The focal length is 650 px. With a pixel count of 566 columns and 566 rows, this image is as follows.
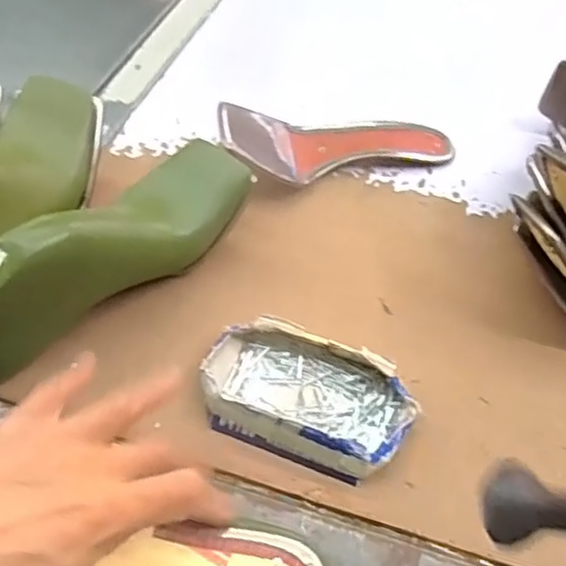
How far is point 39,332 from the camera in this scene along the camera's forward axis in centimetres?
42.7

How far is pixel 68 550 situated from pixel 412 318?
292mm

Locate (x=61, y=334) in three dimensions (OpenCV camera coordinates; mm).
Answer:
(-145, 33, 438)

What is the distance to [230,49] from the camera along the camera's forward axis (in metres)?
0.665

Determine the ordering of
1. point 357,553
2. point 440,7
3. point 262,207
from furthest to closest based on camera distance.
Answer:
point 440,7
point 262,207
point 357,553

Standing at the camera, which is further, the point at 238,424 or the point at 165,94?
the point at 165,94

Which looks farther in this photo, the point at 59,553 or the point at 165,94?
the point at 165,94

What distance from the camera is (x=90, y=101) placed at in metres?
0.515

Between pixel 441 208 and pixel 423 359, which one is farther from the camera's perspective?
pixel 441 208

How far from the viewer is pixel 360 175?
1.869 feet

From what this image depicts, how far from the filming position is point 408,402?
42.2 centimetres

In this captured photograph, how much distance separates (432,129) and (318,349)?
10.74 inches

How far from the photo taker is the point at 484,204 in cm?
55.6

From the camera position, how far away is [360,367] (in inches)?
17.57

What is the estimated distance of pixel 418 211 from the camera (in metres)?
0.551

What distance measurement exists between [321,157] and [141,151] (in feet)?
0.522

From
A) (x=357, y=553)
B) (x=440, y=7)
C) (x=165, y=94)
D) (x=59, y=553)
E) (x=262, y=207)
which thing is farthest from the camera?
(x=440, y=7)

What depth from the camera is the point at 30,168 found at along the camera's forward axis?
494mm

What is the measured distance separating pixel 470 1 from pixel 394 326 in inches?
19.92

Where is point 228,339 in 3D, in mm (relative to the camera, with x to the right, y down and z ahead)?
(-37, 38, 448)

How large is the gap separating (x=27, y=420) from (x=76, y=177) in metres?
0.255

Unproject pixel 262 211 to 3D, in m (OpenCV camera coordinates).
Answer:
(-0.016, -0.058, 0.522)

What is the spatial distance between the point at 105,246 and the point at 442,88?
0.405m
